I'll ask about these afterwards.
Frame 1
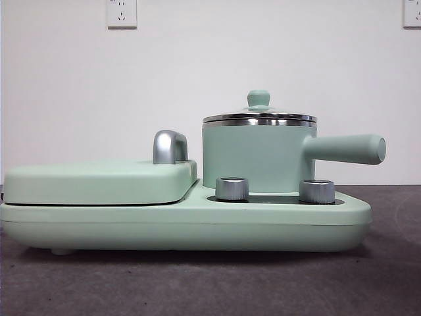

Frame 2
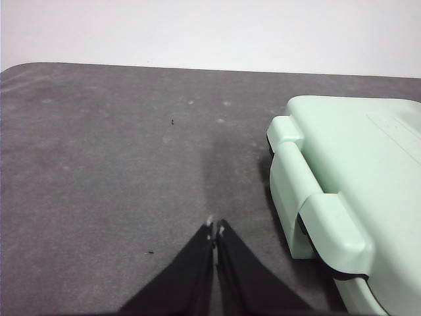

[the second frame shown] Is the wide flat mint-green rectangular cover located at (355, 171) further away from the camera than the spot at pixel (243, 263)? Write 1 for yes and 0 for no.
1

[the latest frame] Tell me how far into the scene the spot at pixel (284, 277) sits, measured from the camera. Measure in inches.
9.4

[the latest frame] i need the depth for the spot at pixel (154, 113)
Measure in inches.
18.6

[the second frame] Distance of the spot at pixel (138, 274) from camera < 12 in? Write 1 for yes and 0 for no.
1

